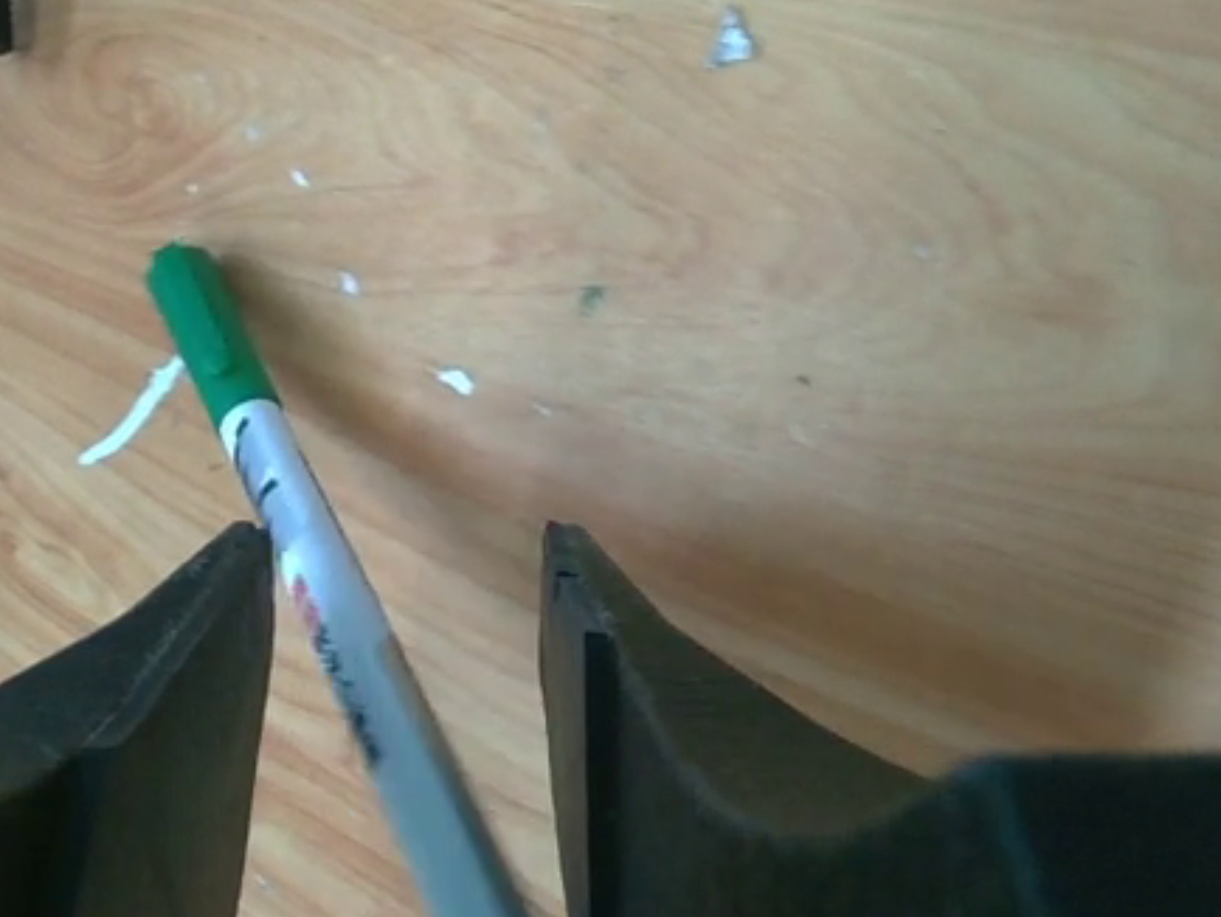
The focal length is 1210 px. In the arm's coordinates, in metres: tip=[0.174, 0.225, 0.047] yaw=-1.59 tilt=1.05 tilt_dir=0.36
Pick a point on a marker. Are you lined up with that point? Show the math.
Marker: pixel (355, 673)
Where the gripper would land if it went straight down: (540, 546)
Gap right in the image ≈ -0.013 m
Gap up in the image ≈ -0.016 m
Image right, in the arm's axes = (cos(yaw), sin(yaw)) = (cos(-1.59), sin(-1.59)) = (-0.019, -1.000)
Image up, in the arm's axes = (-sin(yaw), cos(yaw)) = (1.000, -0.019)
Move = gap right * image right + gap up * image up = -0.013 * (-0.019, -1.000) + (-0.016) * (1.000, -0.019) = (-0.016, 0.013) m
Target = tip + move = (0.174, 0.225) + (-0.016, 0.013) = (0.158, 0.238) m
Distance to move = sqrt((-0.016)^2 + 0.013^2) = 0.021 m
Lined up (within 0.02 m)? 0.021 >= 0.02, so no
